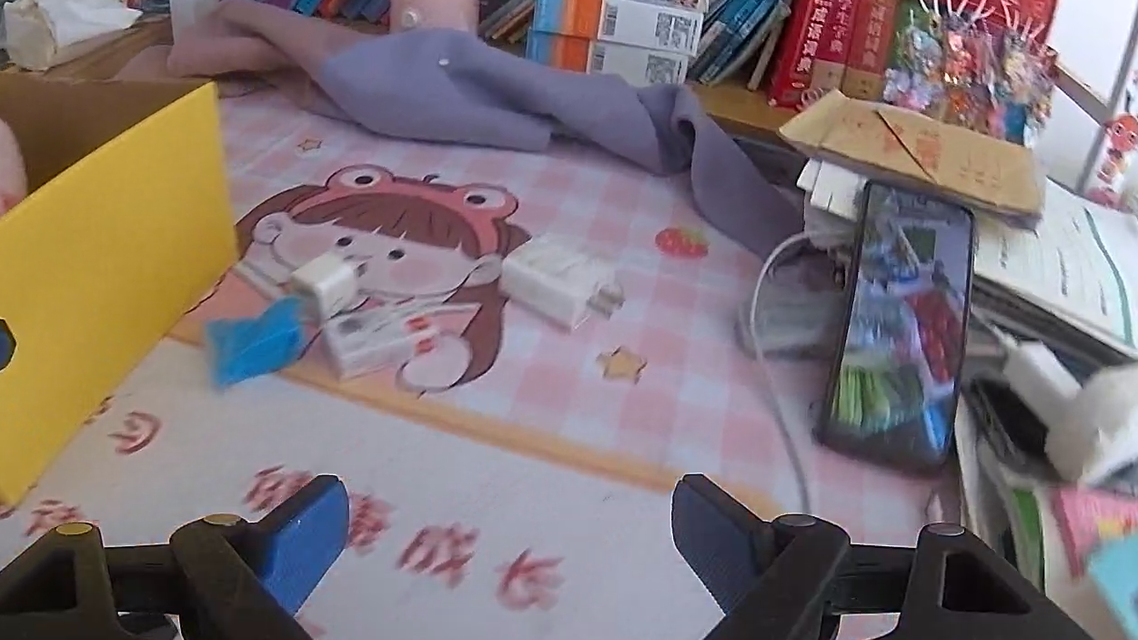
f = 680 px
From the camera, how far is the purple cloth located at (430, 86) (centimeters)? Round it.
Estimated at 52 centimeters.

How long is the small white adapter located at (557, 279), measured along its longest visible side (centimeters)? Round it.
Somewhere around 7 centimeters.

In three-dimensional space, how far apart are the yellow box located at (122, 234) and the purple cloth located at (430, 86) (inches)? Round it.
roughly 12 inches

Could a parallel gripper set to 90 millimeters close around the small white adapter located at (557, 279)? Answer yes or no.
yes

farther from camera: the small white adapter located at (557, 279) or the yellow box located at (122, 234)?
Farther: the small white adapter

